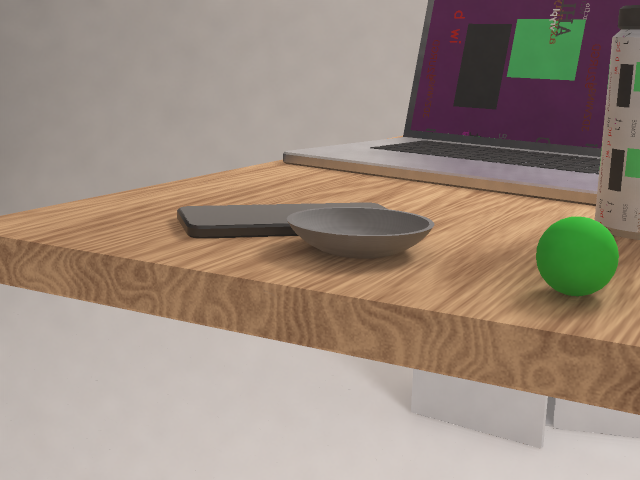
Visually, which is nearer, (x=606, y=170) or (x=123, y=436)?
(x=606, y=170)

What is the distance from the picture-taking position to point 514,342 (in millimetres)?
397

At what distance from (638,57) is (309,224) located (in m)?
0.23

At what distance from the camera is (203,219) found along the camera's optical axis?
0.57m

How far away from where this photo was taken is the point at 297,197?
27.83 inches

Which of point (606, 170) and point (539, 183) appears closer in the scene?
point (606, 170)

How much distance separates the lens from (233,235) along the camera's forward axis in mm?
554

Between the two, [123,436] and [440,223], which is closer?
[440,223]

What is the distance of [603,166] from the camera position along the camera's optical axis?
23.52 inches

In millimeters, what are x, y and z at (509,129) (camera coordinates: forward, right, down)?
(996, 212, -124)

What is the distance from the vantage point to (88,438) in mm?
1843

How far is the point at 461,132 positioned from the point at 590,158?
6.73 inches

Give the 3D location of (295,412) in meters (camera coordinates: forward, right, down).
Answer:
(2.003, -0.055, 0.388)

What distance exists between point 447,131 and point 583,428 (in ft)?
3.71

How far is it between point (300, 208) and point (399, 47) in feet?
9.62

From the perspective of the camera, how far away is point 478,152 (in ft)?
3.07

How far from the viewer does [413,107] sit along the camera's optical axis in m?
1.07

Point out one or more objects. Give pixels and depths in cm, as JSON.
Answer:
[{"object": "laptop", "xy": [499, 101], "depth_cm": 100.6}, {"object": "bowl", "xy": [360, 226], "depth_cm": 56.1}]
